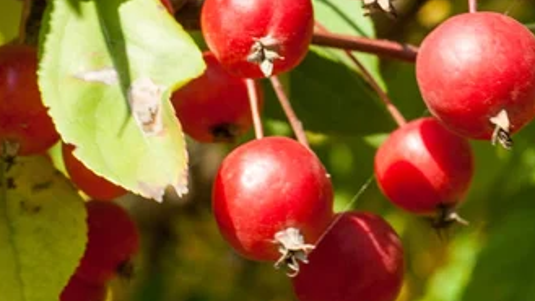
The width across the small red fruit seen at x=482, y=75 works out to two centimetres.
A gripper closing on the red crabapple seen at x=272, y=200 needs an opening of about two centimetres.
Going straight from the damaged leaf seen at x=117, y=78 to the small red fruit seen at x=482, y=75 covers six centimetres.
